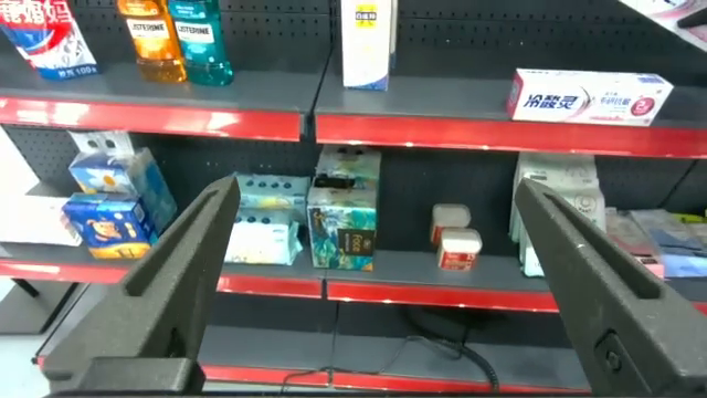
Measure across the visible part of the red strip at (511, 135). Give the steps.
Actual size ≈ 4.0 cm
Edge pixels: (510, 150), (512, 122)
Size in pixels = sqrt((512 - 510)^2 + (150 - 122)^2) = 28 px
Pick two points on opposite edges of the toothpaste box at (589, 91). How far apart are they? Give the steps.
Actual size ≈ 6.8 cm
Edge pixels: (588, 122), (590, 72)
Size in pixels = sqrt((590 - 588)^2 + (122 - 72)^2) = 50 px
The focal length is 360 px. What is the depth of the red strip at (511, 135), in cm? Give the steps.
Depth = focal length * actual size / size in pixels = 360 * 4.0 / 28 = 51.4 cm
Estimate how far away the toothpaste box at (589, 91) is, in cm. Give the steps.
Depth = focal length * actual size / size in pixels = 360 * 6.8 / 50 = 49.0 cm
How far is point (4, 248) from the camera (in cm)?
80.2
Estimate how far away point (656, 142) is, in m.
0.50
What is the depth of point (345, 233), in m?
0.72
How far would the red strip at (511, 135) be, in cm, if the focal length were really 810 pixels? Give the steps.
Depth = focal length * actual size / size in pixels = 810 * 4.0 / 28 = 115.7 cm
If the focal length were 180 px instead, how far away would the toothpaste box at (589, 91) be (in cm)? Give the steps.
Depth = focal length * actual size / size in pixels = 180 * 6.8 / 50 = 24.5 cm
